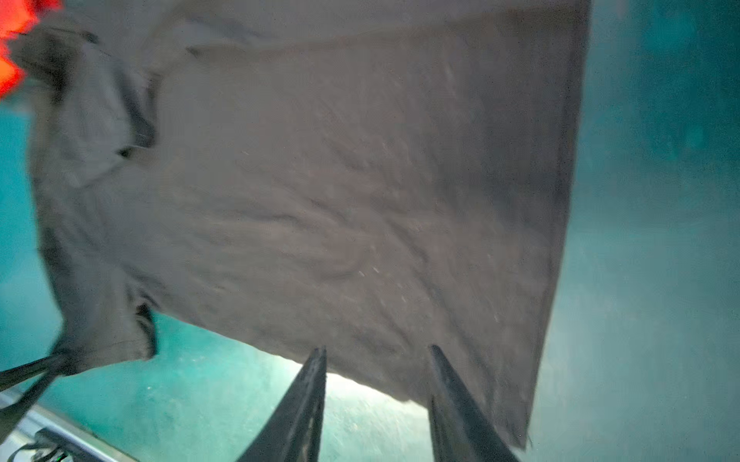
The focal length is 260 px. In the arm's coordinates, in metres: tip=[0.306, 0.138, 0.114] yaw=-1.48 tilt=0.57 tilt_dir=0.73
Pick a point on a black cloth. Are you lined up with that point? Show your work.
Black cloth: pixel (340, 206)
Where the gripper would land: (418, 289)
Error right in the picture ≈ -0.061 m
Error up in the picture ≈ 0.057 m
Picture right, in the arm's axes = (cos(yaw), sin(yaw)) = (cos(-1.48), sin(-1.48)) = (0.091, -0.996)
Picture up, in the arm's axes = (-sin(yaw), cos(yaw)) = (0.996, 0.091)
Move = error right · picture right + error up · picture up = -0.061 · (0.091, -0.996) + 0.057 · (0.996, 0.091) = (0.051, 0.066) m
Goal = tip + move = (0.306, 0.138) + (0.051, 0.066) = (0.357, 0.204) m
Length of the move = √(0.051² + 0.066²) = 0.083 m
Lined up (within 0.02 m)? 0.083 ≥ 0.02, so no
